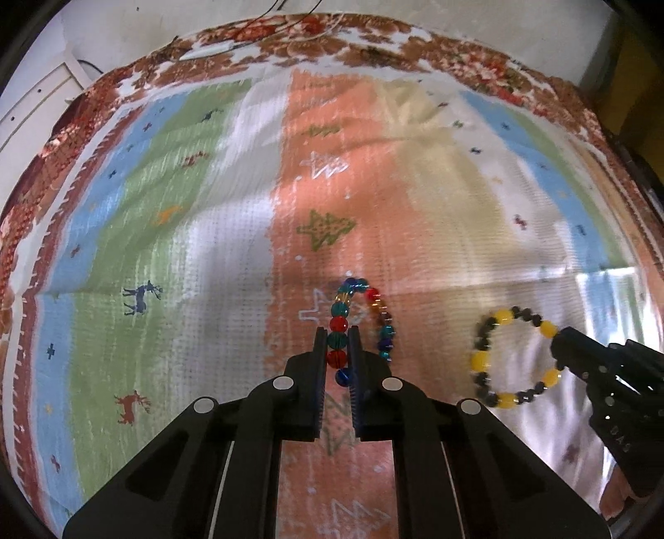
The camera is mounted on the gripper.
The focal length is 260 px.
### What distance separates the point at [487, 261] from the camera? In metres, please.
0.178 m

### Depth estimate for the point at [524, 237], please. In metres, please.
0.193 m

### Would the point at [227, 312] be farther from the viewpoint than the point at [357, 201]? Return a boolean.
false

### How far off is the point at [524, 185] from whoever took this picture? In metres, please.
0.229 m

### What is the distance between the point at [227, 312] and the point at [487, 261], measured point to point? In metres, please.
0.195 m

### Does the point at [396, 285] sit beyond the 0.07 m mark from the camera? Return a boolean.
true

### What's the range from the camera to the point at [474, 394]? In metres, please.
0.135 m

